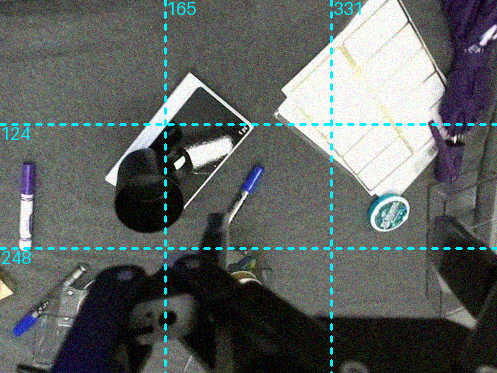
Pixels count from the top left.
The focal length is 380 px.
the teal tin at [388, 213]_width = 8.2 centimetres
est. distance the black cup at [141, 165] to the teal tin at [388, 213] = 48.9 centimetres
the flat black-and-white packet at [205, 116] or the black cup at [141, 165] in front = the black cup
